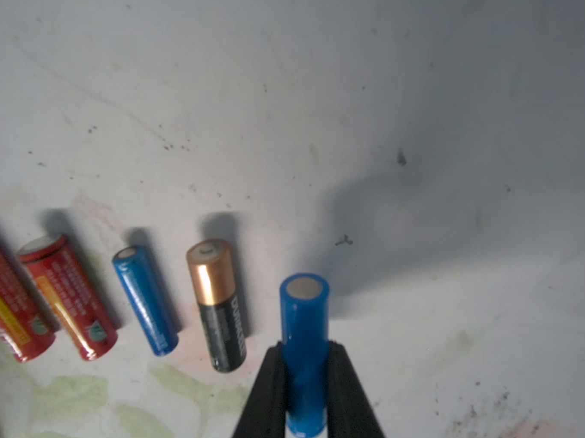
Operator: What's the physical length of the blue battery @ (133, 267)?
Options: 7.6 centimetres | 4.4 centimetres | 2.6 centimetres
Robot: 4.4 centimetres
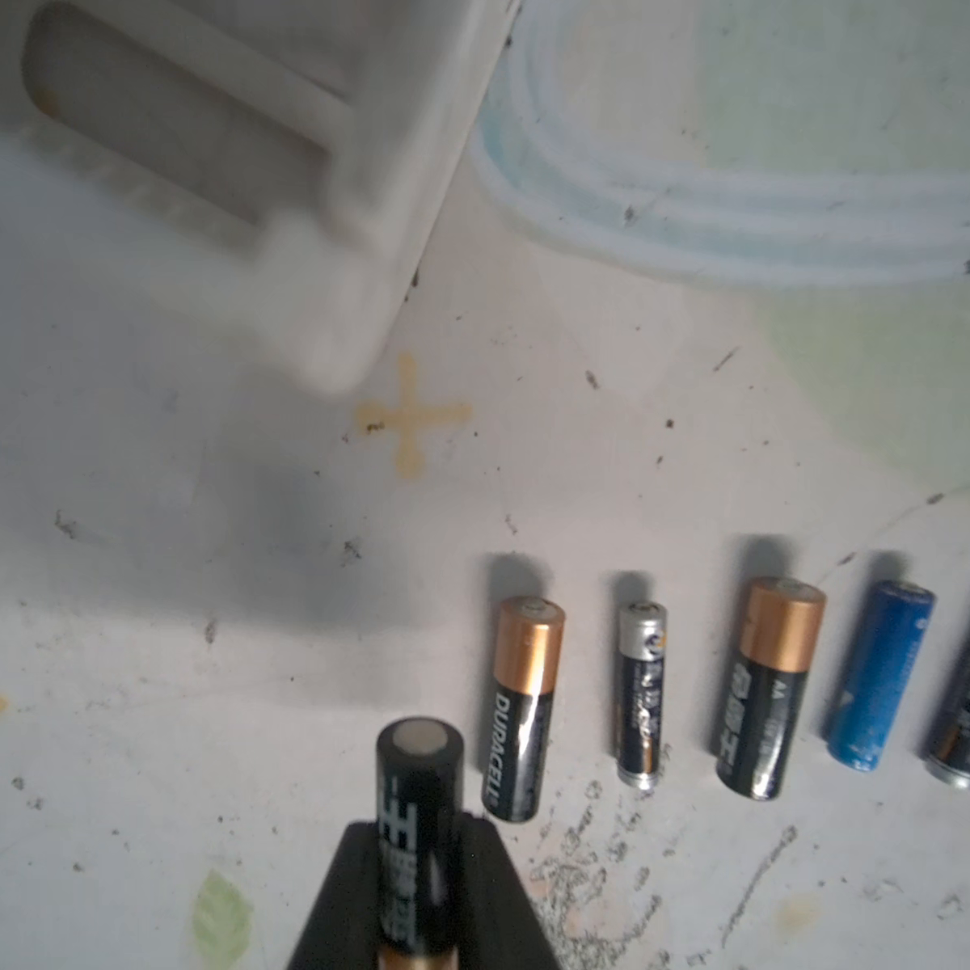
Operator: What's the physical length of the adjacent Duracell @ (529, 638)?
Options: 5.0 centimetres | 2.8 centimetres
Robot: 5.0 centimetres
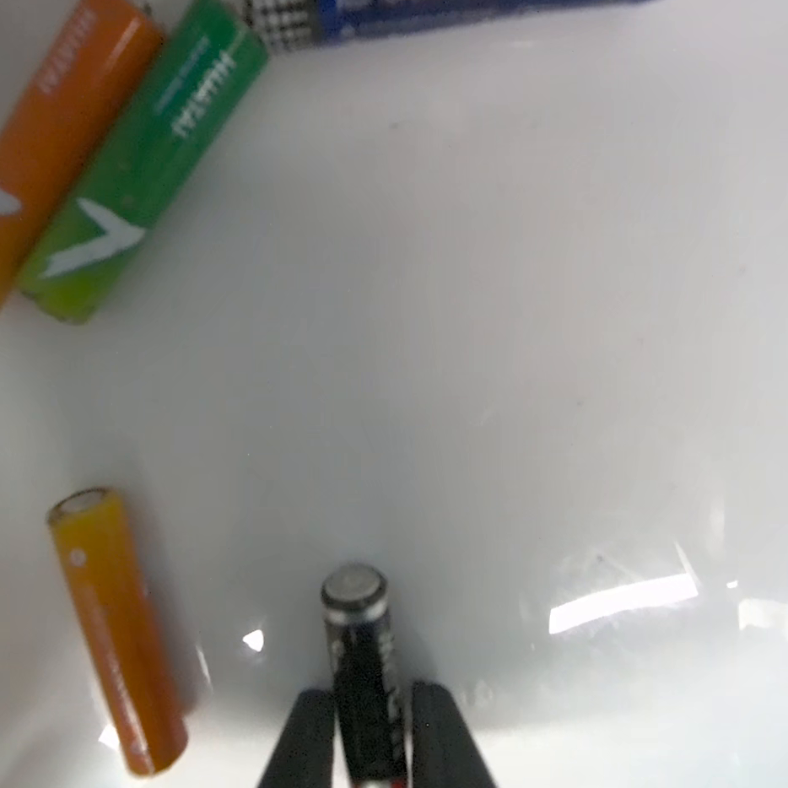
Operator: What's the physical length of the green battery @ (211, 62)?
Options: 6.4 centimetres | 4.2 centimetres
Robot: 4.2 centimetres
